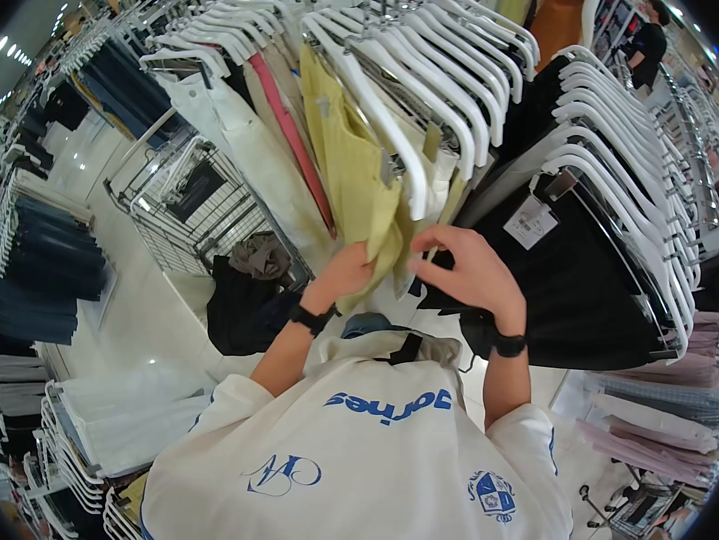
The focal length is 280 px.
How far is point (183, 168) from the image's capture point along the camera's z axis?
0.806m

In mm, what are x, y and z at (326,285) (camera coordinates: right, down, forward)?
(-51, 24, 425)

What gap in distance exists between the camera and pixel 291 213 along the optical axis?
2.459 feet

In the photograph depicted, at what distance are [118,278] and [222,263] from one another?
1.439 meters

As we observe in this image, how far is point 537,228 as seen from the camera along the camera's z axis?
33.9 centimetres

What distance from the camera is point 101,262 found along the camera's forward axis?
52.48 inches

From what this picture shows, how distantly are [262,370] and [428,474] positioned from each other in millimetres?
278

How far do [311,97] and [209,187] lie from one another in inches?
29.77

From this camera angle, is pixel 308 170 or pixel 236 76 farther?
pixel 308 170

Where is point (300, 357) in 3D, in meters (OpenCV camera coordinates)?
(-0.088, 0.132, 0.395)

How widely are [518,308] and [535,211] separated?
140 millimetres

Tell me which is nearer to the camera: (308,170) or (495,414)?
(495,414)

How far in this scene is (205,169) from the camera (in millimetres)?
891

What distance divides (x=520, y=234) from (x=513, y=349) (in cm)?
18.1

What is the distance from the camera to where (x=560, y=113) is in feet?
0.811

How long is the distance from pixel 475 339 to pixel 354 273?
0.206m

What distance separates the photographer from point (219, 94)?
329 mm

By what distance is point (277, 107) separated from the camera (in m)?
0.465

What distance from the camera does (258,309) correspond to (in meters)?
0.770

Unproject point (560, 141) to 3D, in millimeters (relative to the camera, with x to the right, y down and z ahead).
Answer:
(260, -163, 256)
